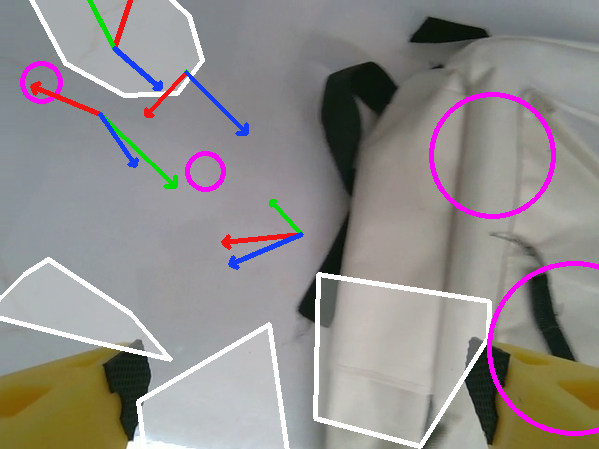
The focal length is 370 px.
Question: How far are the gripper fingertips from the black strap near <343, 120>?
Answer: 14.7 centimetres

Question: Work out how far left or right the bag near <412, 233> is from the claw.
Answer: Right: 6.0 centimetres

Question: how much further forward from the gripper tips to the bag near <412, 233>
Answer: 11.3 centimetres

